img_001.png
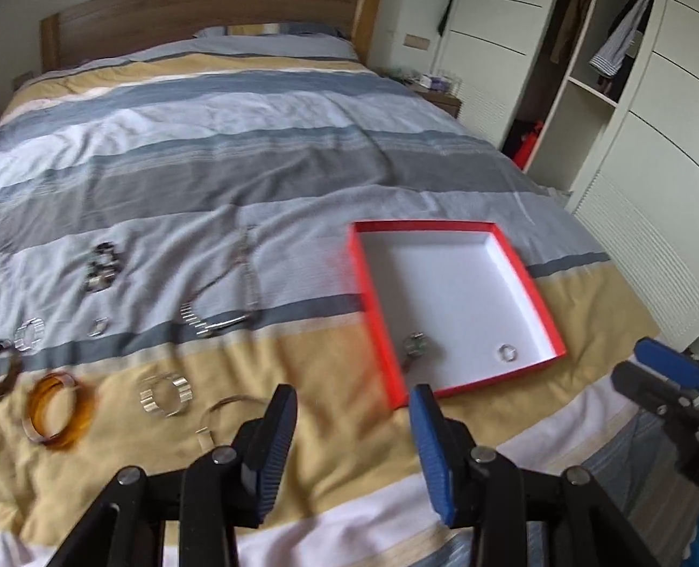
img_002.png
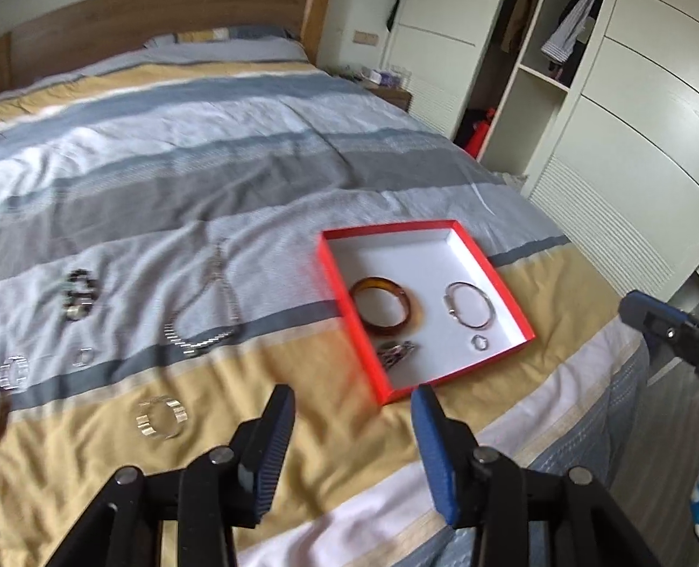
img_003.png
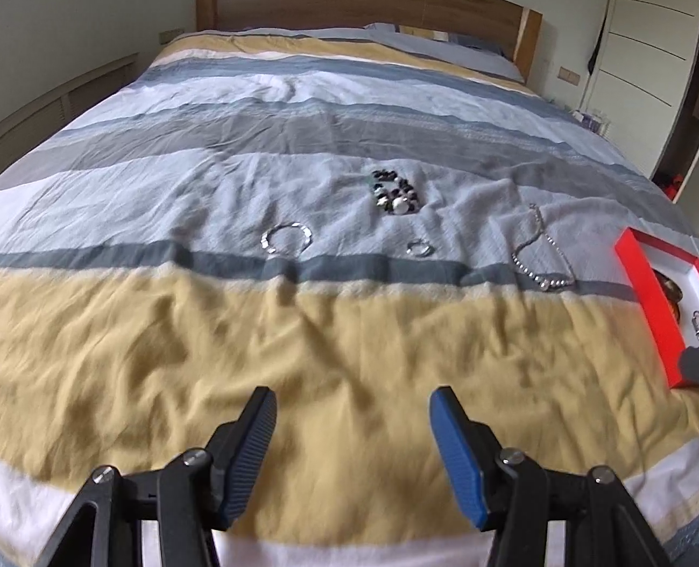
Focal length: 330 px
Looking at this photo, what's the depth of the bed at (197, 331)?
The range from the camera to the bed at (197, 331) is 0.19 m.
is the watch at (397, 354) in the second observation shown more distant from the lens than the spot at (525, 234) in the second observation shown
Nope
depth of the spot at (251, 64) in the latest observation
The estimated depth of the spot at (251, 64) in the latest observation from the camera is 0.88 m.
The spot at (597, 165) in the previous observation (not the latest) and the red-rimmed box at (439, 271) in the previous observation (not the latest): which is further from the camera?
For the spot at (597, 165) in the previous observation (not the latest) versus the red-rimmed box at (439, 271) in the previous observation (not the latest), the deeper object is the spot at (597, 165) in the previous observation (not the latest).
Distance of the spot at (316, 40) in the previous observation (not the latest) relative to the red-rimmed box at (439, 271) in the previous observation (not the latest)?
Straight-line distance, the red-rimmed box at (439, 271) in the previous observation (not the latest) to the spot at (316, 40) in the previous observation (not the latest): 1.75 m.
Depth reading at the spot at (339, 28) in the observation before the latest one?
The depth at the spot at (339, 28) in the observation before the latest one is 1.56 m.
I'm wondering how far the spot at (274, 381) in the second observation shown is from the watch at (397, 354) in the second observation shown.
The 3D distance between the watch at (397, 354) in the second observation shown and the spot at (274, 381) in the second observation shown comes to 0.13 m.
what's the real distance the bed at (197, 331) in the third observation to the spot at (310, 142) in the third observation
The straight-line distance between the bed at (197, 331) in the third observation and the spot at (310, 142) in the third observation is 0.30 m.
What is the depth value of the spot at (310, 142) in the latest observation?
The camera is separated from the spot at (310, 142) in the latest observation by 0.40 m.
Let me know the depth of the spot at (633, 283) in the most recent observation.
Measured from the camera, the spot at (633, 283) in the most recent observation is 0.28 m away.
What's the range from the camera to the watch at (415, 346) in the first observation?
Looking through the camera, the watch at (415, 346) in the first observation is about 0.31 m away.
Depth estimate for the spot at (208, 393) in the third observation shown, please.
Seen from the camera, the spot at (208, 393) in the third observation shown lies at a depth of 0.16 m.
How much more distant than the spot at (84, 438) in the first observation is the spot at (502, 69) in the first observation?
Depth-wise, the spot at (502, 69) in the first observation exceeds the spot at (84, 438) in the first observation by 1.11 m.
